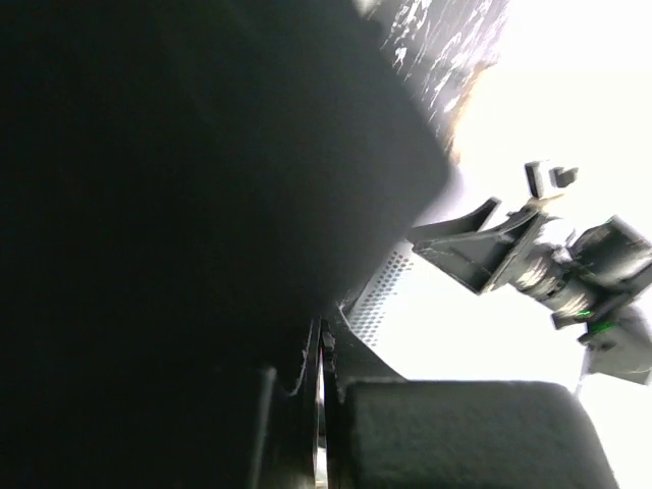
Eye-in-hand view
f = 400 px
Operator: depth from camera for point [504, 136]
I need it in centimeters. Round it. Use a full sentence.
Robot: Relative to the camera, point [504, 136] sits at a depth of 93 centimeters.
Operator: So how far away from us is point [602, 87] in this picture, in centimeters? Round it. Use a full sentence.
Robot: Point [602, 87] lies at roughly 75 centimeters from the camera.
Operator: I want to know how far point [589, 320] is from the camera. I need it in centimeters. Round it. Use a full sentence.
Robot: The range from the camera to point [589, 320] is 42 centimeters.
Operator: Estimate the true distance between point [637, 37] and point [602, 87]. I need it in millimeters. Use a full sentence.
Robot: Point [637, 37] and point [602, 87] sit about 146 millimeters from each other.
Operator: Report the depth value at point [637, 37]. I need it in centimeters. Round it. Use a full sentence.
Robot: From where the picture was taken, point [637, 37] is about 61 centimeters away.
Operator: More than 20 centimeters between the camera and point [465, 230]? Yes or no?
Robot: Yes.
